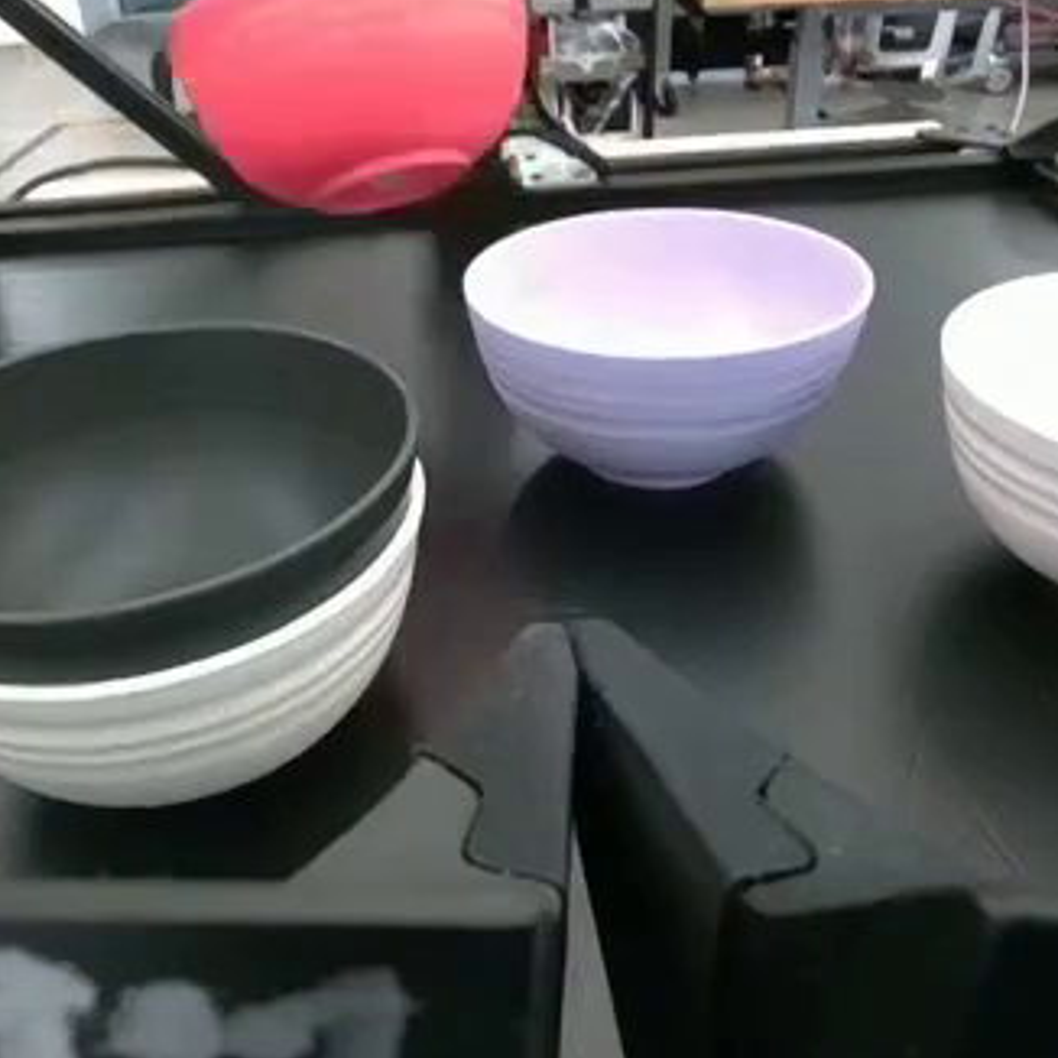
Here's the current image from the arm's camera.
**Question:** Suppose the small round red plastic bowl at [352, 43] and a cup placed at the exact middle of the image trade positions. Which way does the small round red plastic bowl at [352, 43] travel, left or right?
**Answer:** right

**Question:** Relative to the small black plastic bowl at [121, 498], is steering to the right a move away from or toward it?
**Answer:** away from

